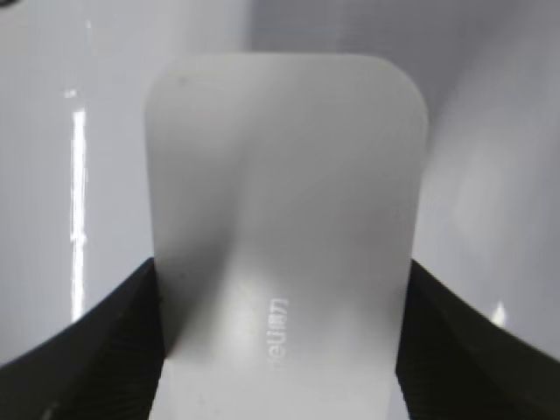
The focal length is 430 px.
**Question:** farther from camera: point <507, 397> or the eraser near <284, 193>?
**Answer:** eraser near <284, 193>

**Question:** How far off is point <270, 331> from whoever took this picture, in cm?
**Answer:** 10.0

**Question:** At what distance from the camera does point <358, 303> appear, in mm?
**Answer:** 98

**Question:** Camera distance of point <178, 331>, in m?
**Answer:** 0.103

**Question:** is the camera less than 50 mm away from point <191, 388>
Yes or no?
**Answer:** No

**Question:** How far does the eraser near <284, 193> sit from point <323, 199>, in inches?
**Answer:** 0.3

